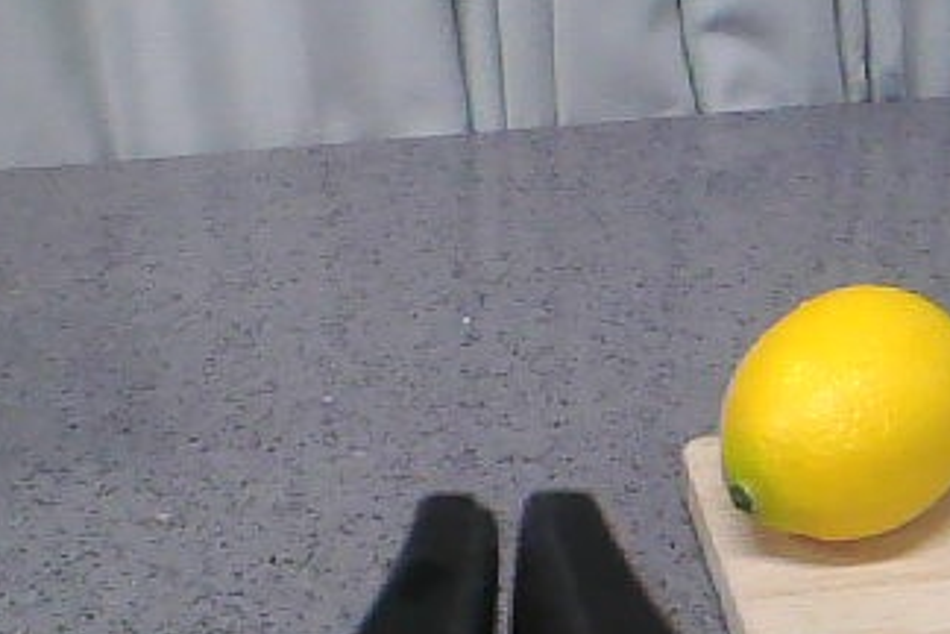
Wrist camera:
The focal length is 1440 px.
Query: how far is the lemon seen at x=854, y=406 in front of gripper along the direction its pointing
I need it in centimetres. Roughly is fine. Just the number.
Result: 25
Query: Operator check: the lemon seen at x=854, y=406 left or right of TCP?
Result: right
